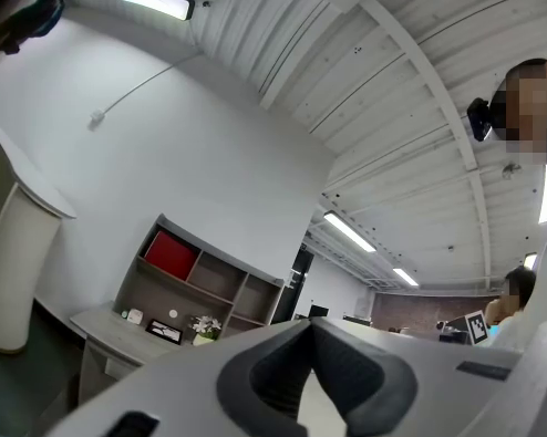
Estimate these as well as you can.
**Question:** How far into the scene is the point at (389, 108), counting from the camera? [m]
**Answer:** 1.113 m.

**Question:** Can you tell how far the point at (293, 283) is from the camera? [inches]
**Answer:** 146.4 in.

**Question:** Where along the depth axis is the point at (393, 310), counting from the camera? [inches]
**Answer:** 151.0 in.

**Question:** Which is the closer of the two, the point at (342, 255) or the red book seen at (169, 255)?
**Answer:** The red book seen at (169, 255).

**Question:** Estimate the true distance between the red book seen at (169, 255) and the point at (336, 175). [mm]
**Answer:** 1986 mm.

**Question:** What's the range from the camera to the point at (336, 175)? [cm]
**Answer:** 206.4 cm.

